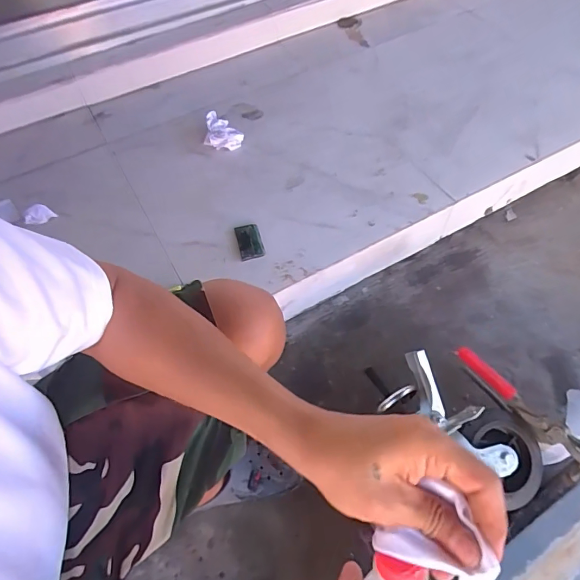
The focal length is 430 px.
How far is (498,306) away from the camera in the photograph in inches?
39.99

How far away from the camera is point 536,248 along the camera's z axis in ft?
3.59

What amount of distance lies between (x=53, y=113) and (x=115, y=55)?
0.25 m

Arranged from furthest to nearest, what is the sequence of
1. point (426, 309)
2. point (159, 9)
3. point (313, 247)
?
point (159, 9)
point (426, 309)
point (313, 247)

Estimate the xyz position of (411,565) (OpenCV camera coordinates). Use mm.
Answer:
(73, 164, 266)

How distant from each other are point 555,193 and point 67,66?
1370mm

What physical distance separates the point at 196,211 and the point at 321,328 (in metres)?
0.39

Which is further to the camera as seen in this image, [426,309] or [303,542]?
[426,309]

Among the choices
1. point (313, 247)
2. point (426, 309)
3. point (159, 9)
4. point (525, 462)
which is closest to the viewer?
point (525, 462)

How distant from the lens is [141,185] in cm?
103.8

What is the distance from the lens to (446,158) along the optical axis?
109.3cm

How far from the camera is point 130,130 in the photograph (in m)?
1.13

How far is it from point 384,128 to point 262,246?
1.685 ft

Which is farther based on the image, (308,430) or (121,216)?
(121,216)

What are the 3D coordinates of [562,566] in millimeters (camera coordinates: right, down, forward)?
(409, 415, 675)

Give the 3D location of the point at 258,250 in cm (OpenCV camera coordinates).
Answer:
(-6.7, -8.4, 91.8)

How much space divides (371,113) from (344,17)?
0.54 metres

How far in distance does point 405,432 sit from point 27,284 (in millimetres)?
283

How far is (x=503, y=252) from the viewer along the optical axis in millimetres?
1097

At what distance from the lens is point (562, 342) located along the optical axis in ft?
3.19

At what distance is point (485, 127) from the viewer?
115.8cm

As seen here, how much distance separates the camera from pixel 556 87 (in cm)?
128.2
